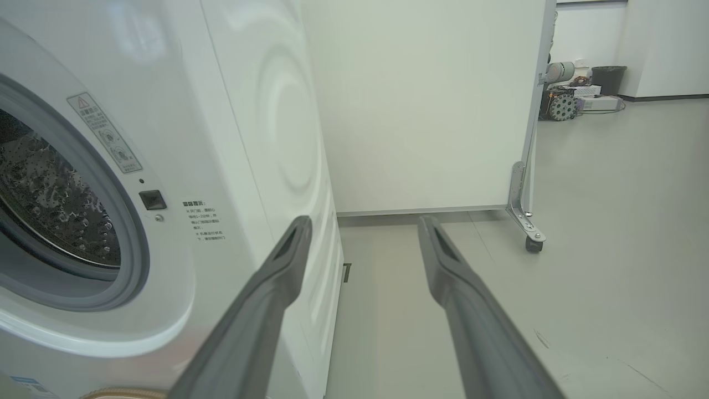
Operator: Which is the far one, the dark bin located at (609,80) or the spot at (71,367)?
Robot: the dark bin located at (609,80)
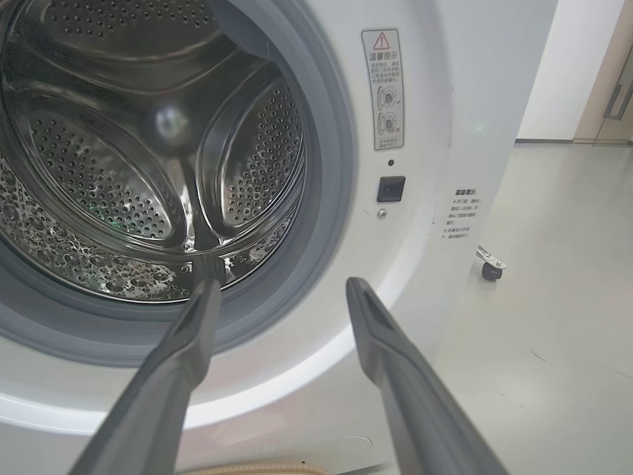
Operator: Which is the far one, the spot at (453,204) or the spot at (215,380)?
Robot: the spot at (215,380)
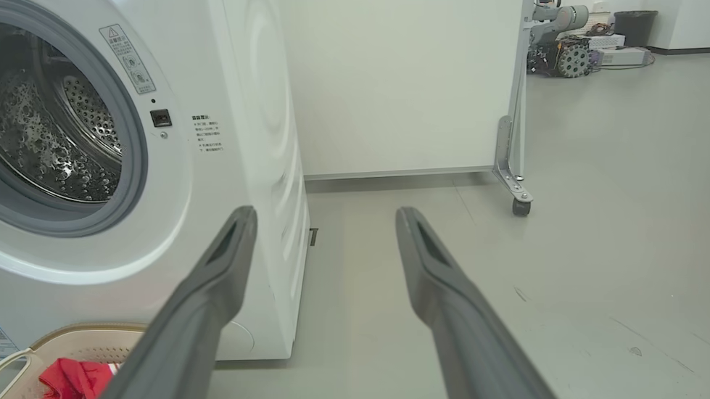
Operator: Which is the far one, the dark bin located at (635,25) or the spot at (257,283)?
Robot: the dark bin located at (635,25)
